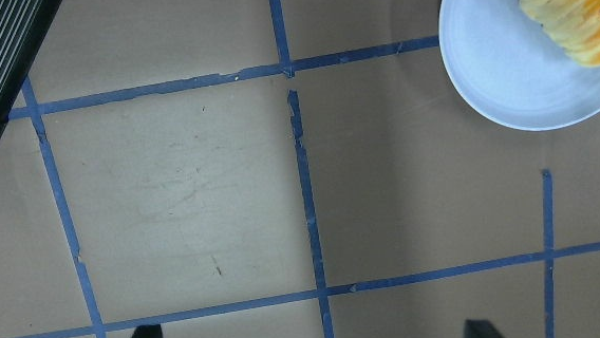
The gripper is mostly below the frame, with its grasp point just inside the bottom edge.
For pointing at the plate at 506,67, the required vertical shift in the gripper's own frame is up.
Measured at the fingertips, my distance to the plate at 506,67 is 38 centimetres.
